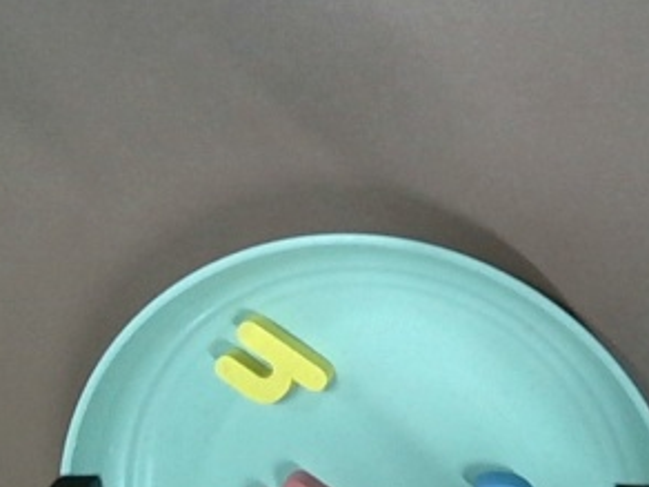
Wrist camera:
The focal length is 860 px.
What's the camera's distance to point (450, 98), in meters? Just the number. 0.266
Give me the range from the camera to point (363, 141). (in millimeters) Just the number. 275
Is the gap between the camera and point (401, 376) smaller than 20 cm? No.
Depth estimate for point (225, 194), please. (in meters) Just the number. 0.290
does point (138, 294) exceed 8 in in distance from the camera Yes.
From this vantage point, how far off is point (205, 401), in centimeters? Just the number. 30.1
